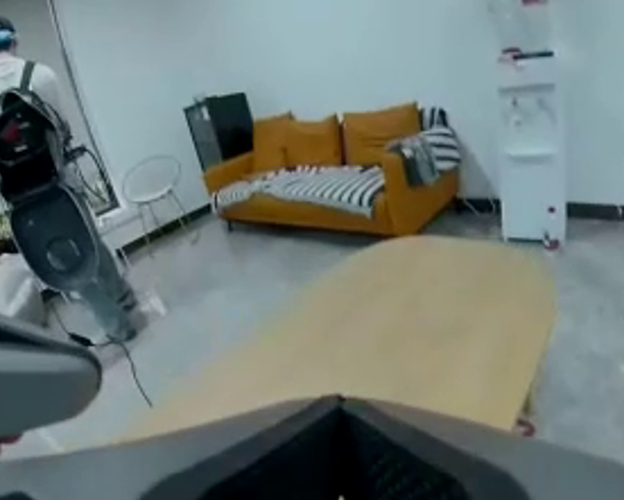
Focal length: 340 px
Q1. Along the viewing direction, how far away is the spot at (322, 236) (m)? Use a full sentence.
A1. In camera coordinates, the spot at (322, 236) has a depth of 2.15 meters.

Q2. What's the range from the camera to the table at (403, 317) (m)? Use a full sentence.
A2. From the viewpoint of this photo, the table at (403, 317) is 0.58 meters away.

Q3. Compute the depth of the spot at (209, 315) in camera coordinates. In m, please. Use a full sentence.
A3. The spot at (209, 315) sits 1.67 meters from the camera.

